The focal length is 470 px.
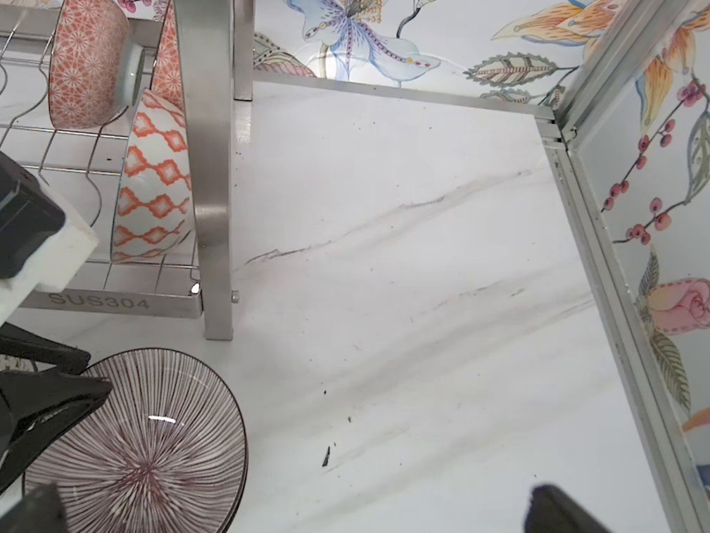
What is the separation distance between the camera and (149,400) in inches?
11.08

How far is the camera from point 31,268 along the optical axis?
0.153 meters

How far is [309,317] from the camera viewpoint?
0.384 m

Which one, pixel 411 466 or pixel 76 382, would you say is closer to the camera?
pixel 76 382

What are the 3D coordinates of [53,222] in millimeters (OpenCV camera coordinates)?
(-104, -14, 148)

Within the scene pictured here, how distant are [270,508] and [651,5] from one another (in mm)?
549

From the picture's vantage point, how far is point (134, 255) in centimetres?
29.8

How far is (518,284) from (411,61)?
0.289 meters

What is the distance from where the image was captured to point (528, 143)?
545 mm

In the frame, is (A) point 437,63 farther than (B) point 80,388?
Yes

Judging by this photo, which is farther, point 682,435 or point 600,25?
point 600,25

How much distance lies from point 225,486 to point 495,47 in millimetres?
521

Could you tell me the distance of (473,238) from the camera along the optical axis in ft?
1.514

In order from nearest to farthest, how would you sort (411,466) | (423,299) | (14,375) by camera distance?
(14,375), (411,466), (423,299)

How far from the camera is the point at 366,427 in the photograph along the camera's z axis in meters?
0.352

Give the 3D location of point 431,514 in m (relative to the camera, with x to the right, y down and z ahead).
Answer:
(0.048, 0.154, 0.333)

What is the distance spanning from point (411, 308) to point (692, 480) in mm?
262

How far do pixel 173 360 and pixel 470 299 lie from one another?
0.844ft

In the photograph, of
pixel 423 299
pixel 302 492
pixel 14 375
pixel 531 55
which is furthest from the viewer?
pixel 531 55

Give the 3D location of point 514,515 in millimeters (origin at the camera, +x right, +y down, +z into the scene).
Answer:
(104, 157, 345)

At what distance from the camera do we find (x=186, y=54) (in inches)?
6.56

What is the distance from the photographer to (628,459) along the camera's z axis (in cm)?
38.5

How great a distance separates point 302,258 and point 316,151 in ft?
0.408
